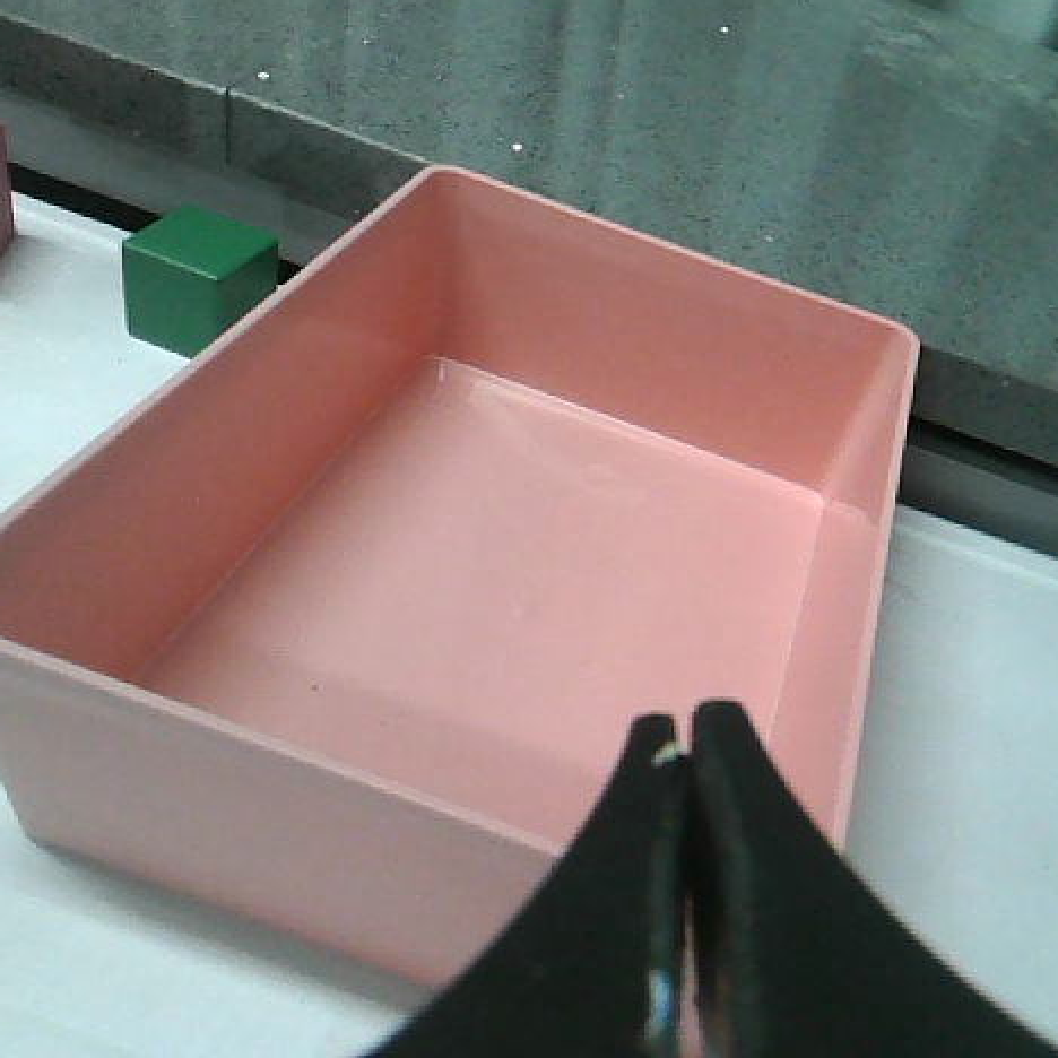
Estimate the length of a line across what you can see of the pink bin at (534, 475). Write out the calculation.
Actual span ≈ 23.7 cm
Opposite edges: (87, 451), (859, 723)
Span in the image = √((859 - 87)² + (723 - 451)²) = 819 px
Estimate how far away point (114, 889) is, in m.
0.333
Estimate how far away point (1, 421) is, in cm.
46.7
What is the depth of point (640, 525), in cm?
50.9
